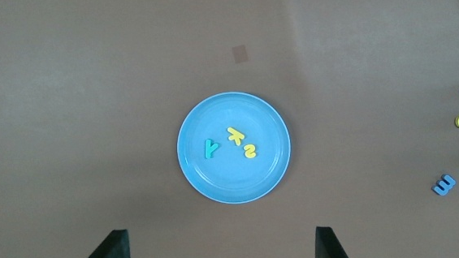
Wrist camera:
Q1. By how much should the gripper move forward to bring its tips level with the blue plate @ 233,146 in inches? Round it. Leave out the unit.
A1. 16

